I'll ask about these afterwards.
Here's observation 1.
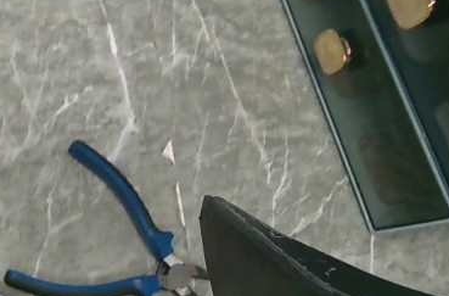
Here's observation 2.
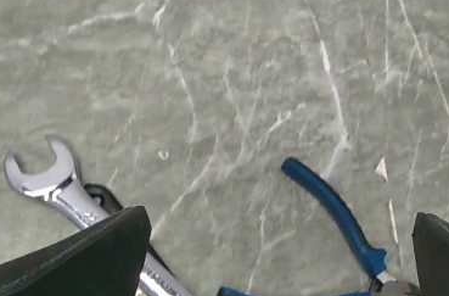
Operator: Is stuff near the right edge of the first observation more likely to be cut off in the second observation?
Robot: Yes.
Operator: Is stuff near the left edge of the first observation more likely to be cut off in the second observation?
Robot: No.
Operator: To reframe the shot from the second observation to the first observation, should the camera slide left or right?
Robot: Right.
